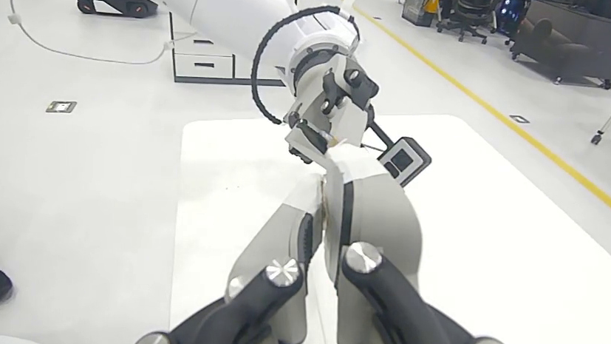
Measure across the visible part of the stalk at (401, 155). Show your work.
Physical size ≈ 3.7 cm
Edge pixels: (392, 145), (418, 174)
Size in the image = √((418 − 392)² + (174 − 145)²) = 39 px
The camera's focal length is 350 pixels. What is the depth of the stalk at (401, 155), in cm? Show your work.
Depth = focal length × physical size ÷ size in the image = 350 × 3.7 ÷ 39 = 33.2 cm
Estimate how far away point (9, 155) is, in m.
1.661
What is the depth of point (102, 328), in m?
1.066
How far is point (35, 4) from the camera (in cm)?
334.5
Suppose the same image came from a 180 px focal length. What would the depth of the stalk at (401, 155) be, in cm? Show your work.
Depth = focal length × physical size ÷ size in the image = 180 × 3.7 ÷ 39 = 17.1 cm
